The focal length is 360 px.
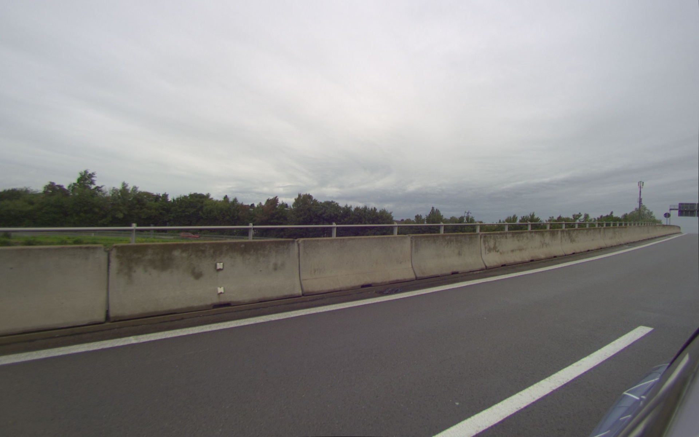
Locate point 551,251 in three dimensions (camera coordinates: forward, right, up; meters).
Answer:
(13.27, 7.59, -1.32)

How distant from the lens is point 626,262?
12.4 metres

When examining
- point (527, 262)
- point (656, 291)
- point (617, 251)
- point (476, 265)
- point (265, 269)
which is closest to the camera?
point (265, 269)

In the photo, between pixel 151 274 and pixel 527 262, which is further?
pixel 527 262

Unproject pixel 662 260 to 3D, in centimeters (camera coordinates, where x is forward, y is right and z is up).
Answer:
(1267, 1113, -157)

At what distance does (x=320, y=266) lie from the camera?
23.1 feet

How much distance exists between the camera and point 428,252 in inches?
351

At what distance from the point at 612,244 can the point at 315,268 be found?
59.4 feet

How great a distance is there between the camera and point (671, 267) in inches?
428

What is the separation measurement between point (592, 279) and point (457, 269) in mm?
3105

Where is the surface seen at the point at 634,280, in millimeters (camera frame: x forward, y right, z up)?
(8784, 7037, -1553)

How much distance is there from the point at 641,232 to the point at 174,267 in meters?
29.8

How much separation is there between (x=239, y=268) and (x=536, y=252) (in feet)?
34.7

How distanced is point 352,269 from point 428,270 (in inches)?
88.5

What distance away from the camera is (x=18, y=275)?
14.9ft

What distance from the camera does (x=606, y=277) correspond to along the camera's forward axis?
361 inches

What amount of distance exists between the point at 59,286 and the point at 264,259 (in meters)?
2.86

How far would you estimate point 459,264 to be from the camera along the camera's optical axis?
9.53 metres

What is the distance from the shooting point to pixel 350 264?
7445mm

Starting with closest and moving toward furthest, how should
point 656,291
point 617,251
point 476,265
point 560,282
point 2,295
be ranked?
point 2,295 → point 656,291 → point 560,282 → point 476,265 → point 617,251

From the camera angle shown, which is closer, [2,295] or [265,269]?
[2,295]

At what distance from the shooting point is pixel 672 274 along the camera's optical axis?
964cm

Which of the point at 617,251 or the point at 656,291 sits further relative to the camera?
the point at 617,251
